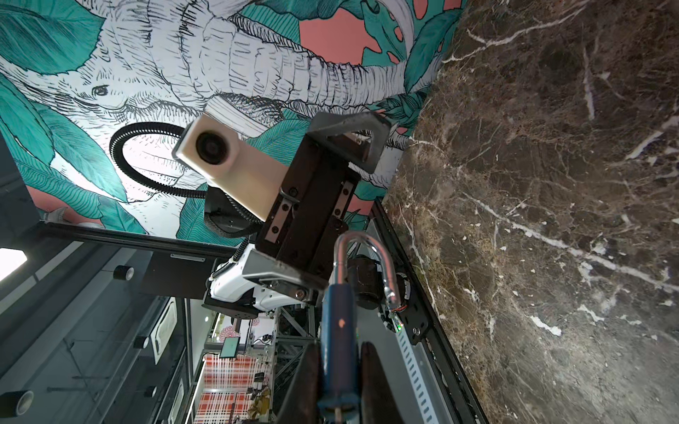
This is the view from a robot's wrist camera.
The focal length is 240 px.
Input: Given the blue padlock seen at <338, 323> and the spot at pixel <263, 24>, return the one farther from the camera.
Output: spot at pixel <263, 24>
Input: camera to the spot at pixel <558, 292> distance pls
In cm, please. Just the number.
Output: 25.0
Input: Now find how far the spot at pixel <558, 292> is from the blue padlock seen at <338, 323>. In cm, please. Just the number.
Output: 28.9
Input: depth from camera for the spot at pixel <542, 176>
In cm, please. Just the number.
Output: 28.5
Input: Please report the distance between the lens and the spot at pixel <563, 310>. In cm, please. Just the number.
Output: 24.3
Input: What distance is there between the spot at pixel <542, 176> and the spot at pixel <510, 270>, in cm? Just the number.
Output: 11.4
